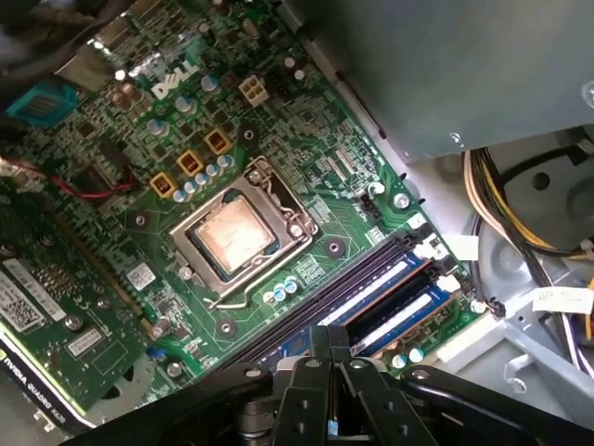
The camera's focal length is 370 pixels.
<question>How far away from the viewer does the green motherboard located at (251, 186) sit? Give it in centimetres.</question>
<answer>19.1 centimetres.</answer>
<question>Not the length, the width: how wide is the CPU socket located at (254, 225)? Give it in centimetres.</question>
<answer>I'd estimate 6.7 centimetres.</answer>
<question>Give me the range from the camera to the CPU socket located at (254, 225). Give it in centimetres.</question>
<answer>Around 19.3 centimetres.</answer>
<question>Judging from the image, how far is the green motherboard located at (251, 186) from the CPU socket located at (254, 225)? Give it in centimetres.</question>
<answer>2.0 centimetres</answer>
